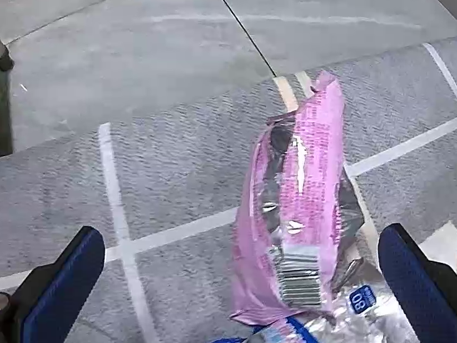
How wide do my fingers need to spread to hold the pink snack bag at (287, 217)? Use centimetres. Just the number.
4.0

